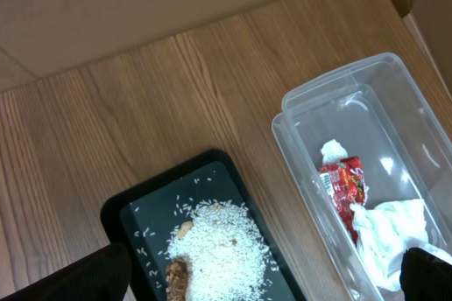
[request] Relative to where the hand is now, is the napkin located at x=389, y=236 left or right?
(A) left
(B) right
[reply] B
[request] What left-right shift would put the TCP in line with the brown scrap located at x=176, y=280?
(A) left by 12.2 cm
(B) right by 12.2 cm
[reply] A
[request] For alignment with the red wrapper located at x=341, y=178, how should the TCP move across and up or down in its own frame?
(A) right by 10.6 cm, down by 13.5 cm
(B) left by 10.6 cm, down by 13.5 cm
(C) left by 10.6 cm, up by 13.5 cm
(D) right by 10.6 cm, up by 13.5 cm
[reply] A
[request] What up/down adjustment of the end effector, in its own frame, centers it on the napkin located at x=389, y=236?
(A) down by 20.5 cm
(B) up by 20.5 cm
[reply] A
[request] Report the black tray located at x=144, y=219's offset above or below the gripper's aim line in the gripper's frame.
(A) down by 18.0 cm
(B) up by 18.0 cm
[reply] A
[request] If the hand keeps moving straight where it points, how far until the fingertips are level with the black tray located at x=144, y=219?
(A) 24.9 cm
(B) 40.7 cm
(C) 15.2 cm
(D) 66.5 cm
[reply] A
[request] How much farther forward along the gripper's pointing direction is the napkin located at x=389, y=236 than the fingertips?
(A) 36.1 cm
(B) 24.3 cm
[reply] B
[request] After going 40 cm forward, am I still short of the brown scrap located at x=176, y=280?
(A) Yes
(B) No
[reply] B
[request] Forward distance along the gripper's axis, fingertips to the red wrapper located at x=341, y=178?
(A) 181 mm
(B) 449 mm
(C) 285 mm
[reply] C
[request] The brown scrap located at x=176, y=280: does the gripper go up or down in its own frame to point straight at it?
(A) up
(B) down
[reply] B
